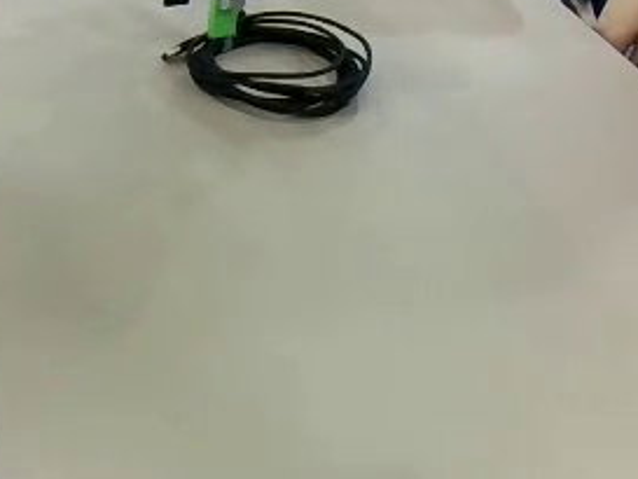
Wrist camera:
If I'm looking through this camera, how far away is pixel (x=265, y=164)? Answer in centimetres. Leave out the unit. 54.1
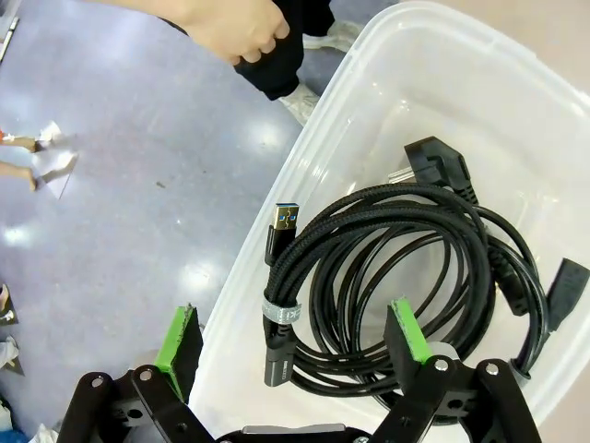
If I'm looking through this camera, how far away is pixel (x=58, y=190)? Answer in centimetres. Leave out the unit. 147.5
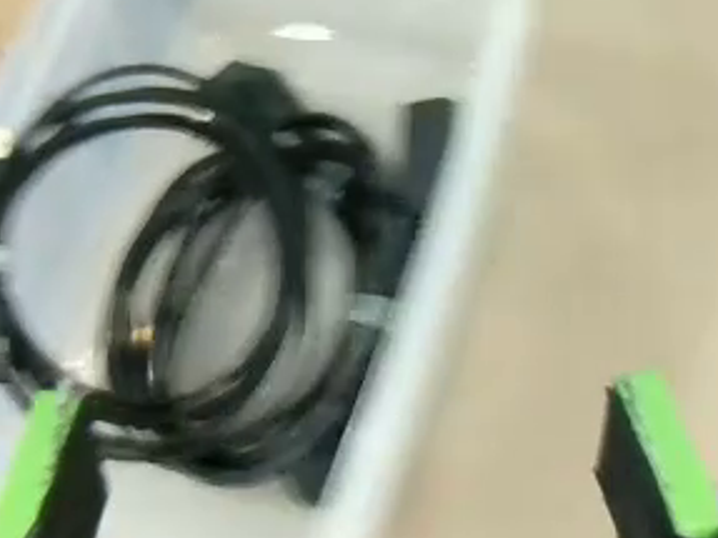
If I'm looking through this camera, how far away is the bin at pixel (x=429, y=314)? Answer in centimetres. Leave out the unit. 29.4
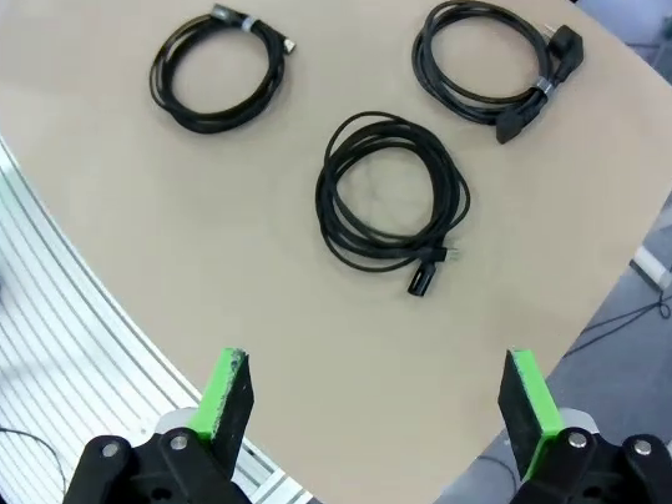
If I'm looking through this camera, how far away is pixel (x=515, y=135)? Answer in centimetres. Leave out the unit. 40.6
